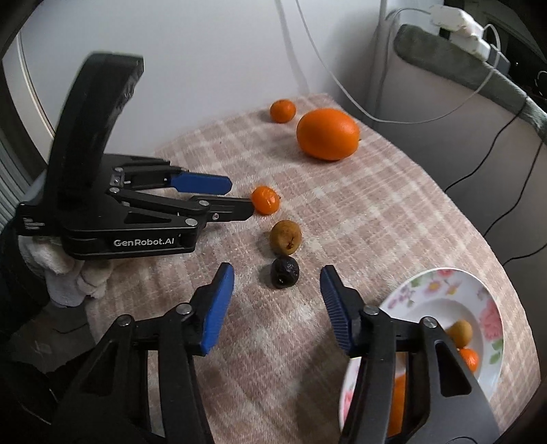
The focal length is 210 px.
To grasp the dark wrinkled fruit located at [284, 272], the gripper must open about 1 in.
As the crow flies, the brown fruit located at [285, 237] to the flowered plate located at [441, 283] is 6 in.
